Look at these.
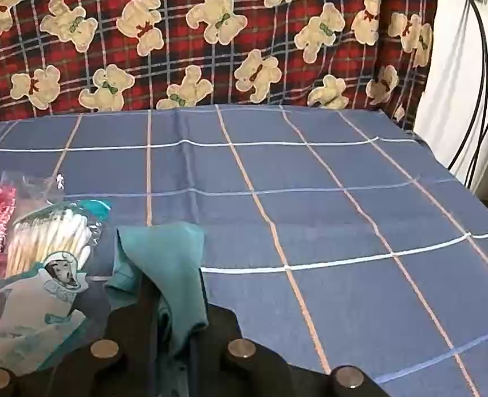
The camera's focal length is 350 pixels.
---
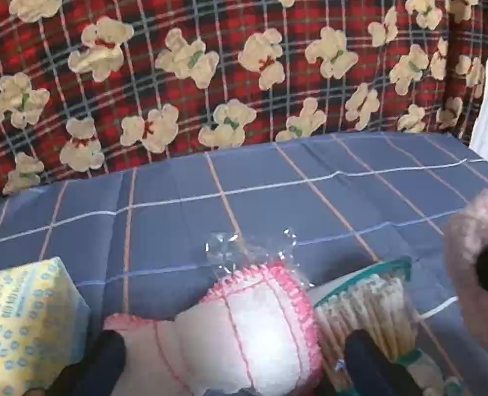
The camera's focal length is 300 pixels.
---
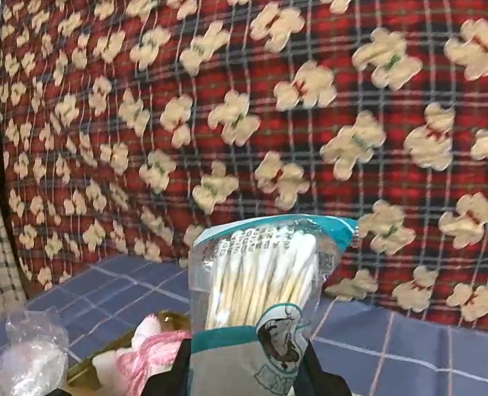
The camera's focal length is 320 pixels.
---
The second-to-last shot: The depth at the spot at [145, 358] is 4 inches.
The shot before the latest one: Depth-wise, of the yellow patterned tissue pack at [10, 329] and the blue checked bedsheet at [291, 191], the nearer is the yellow patterned tissue pack.
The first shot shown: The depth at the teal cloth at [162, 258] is 4 inches.
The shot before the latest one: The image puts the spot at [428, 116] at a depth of 18 inches.
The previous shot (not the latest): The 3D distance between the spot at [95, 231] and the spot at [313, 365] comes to 9 inches.
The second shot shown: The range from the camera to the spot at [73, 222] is 10 inches.
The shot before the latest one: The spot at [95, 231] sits 10 inches from the camera.
